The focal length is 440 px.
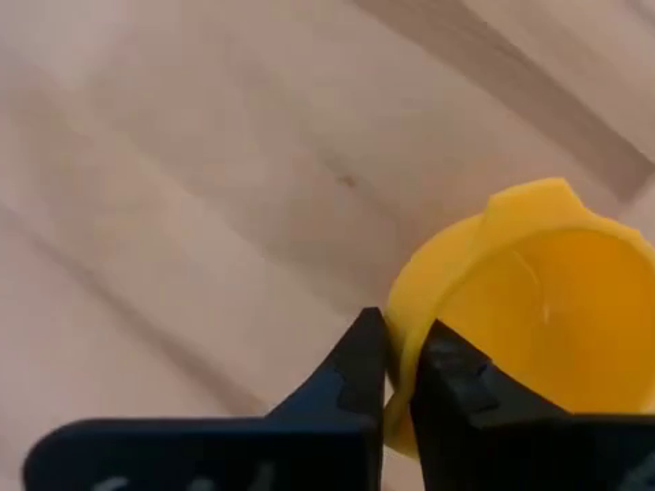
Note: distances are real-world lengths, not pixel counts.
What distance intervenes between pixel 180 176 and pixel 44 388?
9.6 centimetres

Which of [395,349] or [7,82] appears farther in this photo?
[7,82]

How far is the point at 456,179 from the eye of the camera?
0.420 feet

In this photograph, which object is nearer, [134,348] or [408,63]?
[408,63]

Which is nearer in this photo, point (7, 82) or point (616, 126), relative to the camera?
point (616, 126)

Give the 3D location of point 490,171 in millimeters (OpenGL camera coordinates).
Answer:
(48, 22, -126)

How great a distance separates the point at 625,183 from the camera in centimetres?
12.0

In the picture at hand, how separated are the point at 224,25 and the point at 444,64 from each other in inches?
2.59

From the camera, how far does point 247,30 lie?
132 mm

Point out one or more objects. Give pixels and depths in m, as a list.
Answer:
- yellow cup (547, 321): 0.122 m

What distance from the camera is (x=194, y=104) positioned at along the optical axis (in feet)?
0.453

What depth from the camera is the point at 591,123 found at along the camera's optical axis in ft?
0.391

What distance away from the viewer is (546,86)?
4.72 inches

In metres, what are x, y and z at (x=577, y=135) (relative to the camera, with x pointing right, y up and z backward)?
(0.071, 0.031, -0.120)

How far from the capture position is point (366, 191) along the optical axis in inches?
5.25

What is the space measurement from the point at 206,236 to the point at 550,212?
102 mm

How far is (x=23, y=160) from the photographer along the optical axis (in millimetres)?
152

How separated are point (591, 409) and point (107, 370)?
15.4 cm
